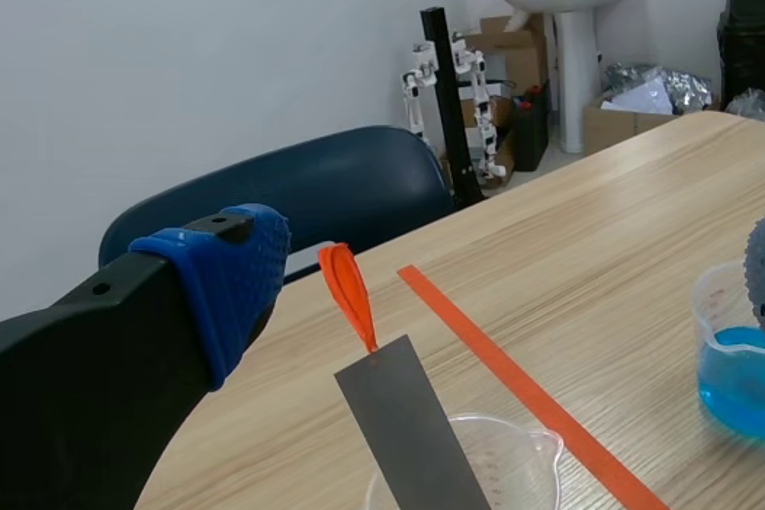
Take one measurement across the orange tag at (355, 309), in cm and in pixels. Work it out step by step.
True span ≈ 5.6 cm
Endpoints: (331, 246), (371, 351)
Span in pixels = √((371 − 331)² + (351 − 246)²) = 112 px
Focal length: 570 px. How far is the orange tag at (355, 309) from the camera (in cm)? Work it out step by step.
Distance from the camera = focal length × true span / span in pixels = 570 × 5.6 / 112 = 28.5 cm
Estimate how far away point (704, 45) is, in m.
2.402
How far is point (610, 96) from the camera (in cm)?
239.5
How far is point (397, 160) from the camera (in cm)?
75.1
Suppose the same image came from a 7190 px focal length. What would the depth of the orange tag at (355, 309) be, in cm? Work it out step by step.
Distance from the camera = focal length × true span / span in pixels = 7190 × 5.6 / 112 = 359.5 cm
